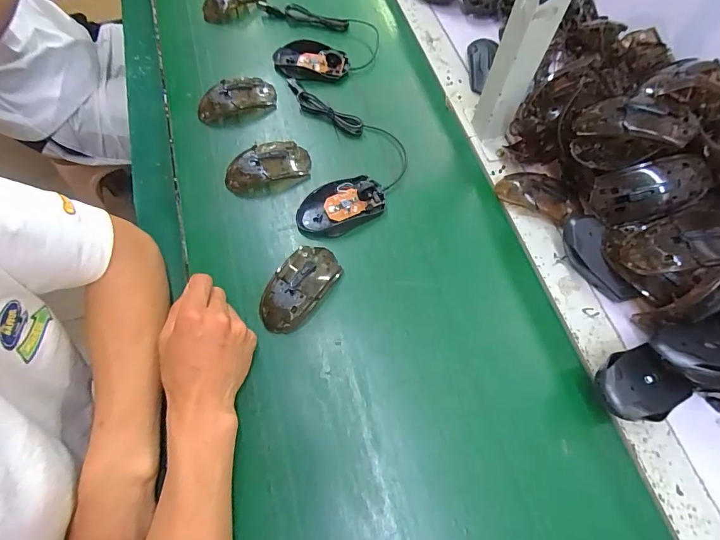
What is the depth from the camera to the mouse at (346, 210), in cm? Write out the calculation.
Edge pixels: (297, 228), (381, 186)
True size parallel to the image plane ≈ 11.6 cm
Size in the image = √((381 − 297)² + (228 − 186)²) = 94 px
Focal length ≈ 390 px
Distance = focal length × true size / size in the image = 390 × 11.6 / 94 = 48.1 cm
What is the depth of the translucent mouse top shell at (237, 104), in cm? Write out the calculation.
Edge pixels: (197, 109), (275, 89)
True size parallel to the image plane ≈ 11.4 cm
Size in the image = √((275 − 197)² + (109 − 89)²) = 81 px
Distance = focal length × true size / size in the image = 390 × 11.4 / 81 = 54.9 cm
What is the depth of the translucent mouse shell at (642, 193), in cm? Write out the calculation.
Edge pixels: (587, 207), (711, 173)
True size parallel to the image plane ≈ 13.8 cm
Size in the image = √((711 − 587)² + (207 − 173)²) = 129 px
Distance = focal length × true size / size in the image = 390 × 13.8 / 129 = 41.7 cm
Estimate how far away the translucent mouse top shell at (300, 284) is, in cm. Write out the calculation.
Edge pixels: (328, 249), (265, 328)
True size parallel to the image plane ≈ 11.2 cm
Size in the image = √((328 − 265)² + (328 − 249)²) = 101 px
Distance = focal length × true size / size in the image = 390 × 11.2 / 101 = 43.2 cm
